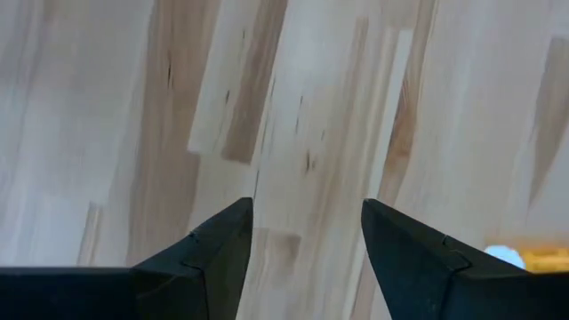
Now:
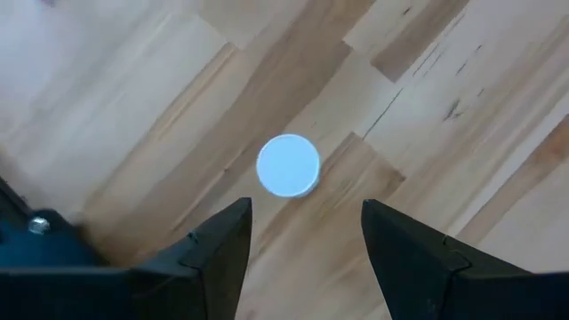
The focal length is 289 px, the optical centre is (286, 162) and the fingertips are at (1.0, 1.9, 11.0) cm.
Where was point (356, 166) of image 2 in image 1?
[257, 249]
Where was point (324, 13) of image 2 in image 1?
[159, 136]
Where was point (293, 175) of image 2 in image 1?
out of view
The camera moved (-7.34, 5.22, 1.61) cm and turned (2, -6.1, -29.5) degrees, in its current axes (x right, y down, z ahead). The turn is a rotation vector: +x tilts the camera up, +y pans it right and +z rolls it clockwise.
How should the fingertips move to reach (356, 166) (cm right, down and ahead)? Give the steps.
In image 1: (257, 249)
Lens distortion: small
Without the rotation = (257, 249) rotated by (-2, 6.1, 29.5) degrees = (245, 241)
Disparity in x = 245 − 356 = -111 px
Pixels from centre = 245 − 286 = -41 px
Depth = (focal length × move right − pixels from centre × move ahead) / disparity = (289 × (-7.34) − (-41) × 1.61) / (-111) = (-2121.26 − (-66.01)) / (-111) = -2055.25 / (-111) = 18.5 cm
Right of the camera = (x − centre x) × depth / focal length = (356 − 286) × 18.5 / 289 = 4.5 cm
Down from the camera = (y − centre y) × depth / focal length = (166 − 162) × 18.5 / 289 = 0.3 cm
Offset = (right, down, depth) − fingertips = (4.5, 0.3, 18.5) − (1.0, 1.9, 11.0) = (3.5, -1.6, 7.5) cm
Between the fingers? no
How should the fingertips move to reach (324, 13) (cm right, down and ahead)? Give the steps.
In image 1: (159, 136)
Lens distortion: small
Without the rotation = (159, 136) rotated by (-2, 6.1, 29.5) degrees = (219, 97)
Disparity in x = 219 − 324 = -105 px
Pixels from centre = 219 − 286 = -67 px
Depth = (focal length × move right − pixels from centre × move ahead) / disparity = (289 × (-7.34) − (-67) × 1.61) / (-105) = (-2121.26 − (-107.87)) / (-105) = -2013.39 / (-105) = 19.2 cm
Right of the camera = (x − centre x) × depth / focal length = (324 − 286) × 19.2 / 289 = 2.5 cm
Down from the camera = (y − centre y) × depth / focal length = (13 − 162) × 19.2 / 289 = -9.9 cm
Offset = (right, down, depth) − fingertips = (2.5, -9.9, 19.2) − (1.0, 1.9, 11.0) = (1.5, -11.8, 8.2) cm
Between the fingers? no
